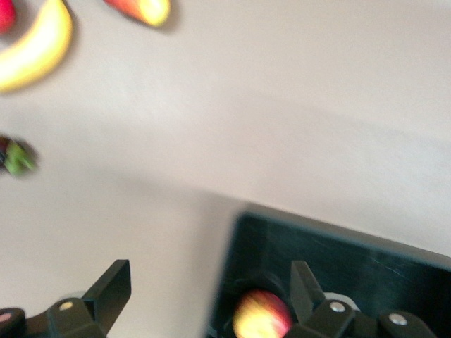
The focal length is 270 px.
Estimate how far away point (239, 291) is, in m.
0.409
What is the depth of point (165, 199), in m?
0.411
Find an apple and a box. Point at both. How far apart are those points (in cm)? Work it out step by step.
Apple: at (261, 315), depth ≈ 34.4 cm
Box: at (338, 254), depth ≈ 38.5 cm
Offset across the image ≈ 13.2 cm
Depth offset = 38.5 − 34.4 = 4.1 cm
Total distance = √(offset across the image² + depth offset²) = √(13.2² + 4.1²) = 13.8 cm
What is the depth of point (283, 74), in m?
0.376
